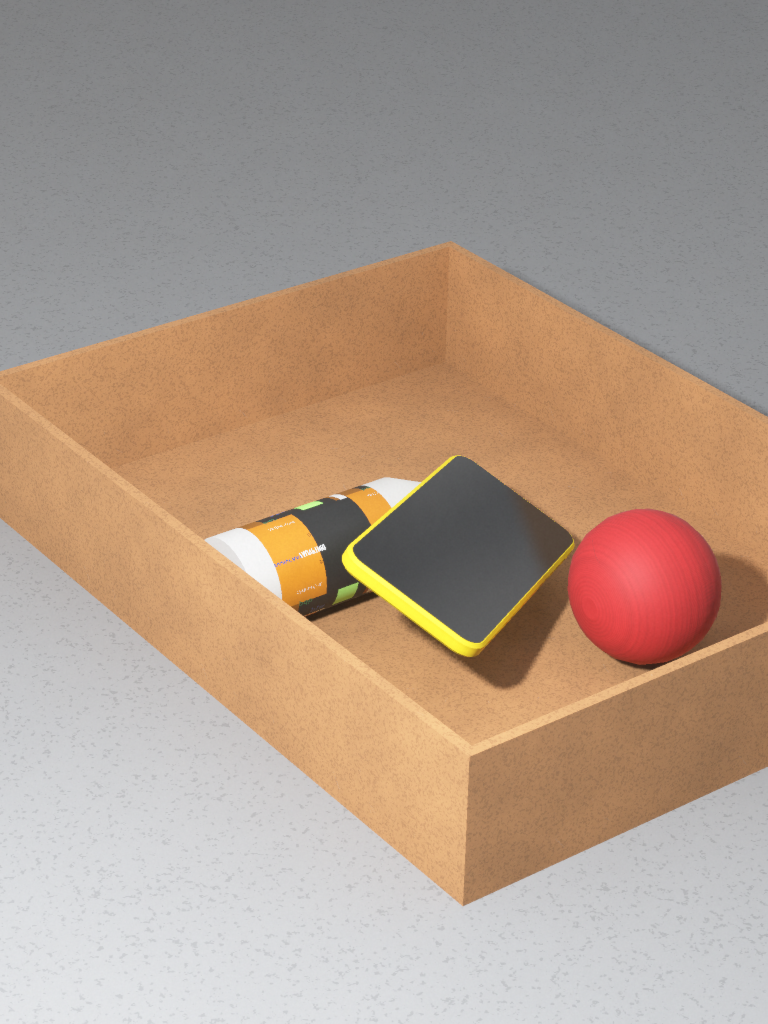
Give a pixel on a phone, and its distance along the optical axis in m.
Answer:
[459,555], 1.211 m

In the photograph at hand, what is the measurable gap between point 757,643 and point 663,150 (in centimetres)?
73.7

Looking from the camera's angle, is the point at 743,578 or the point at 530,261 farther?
the point at 530,261

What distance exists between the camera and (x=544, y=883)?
1.089 meters

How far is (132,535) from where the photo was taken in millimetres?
1224

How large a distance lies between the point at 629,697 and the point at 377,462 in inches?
13.55

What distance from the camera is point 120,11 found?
201.7 cm

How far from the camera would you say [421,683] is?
1.212 m

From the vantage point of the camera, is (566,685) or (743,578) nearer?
(566,685)

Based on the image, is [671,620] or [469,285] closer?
[671,620]

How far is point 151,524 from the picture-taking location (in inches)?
47.45

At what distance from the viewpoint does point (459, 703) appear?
47.17 inches

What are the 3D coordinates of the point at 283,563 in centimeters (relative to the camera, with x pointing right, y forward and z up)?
(-4.7, 122.1, -2.4)

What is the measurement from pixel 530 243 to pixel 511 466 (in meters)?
0.299

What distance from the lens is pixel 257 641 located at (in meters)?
1.154

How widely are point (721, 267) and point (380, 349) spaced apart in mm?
274

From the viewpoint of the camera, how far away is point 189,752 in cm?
116.6

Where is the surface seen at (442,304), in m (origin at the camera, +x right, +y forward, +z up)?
(0.033, 1.480, 0.117)
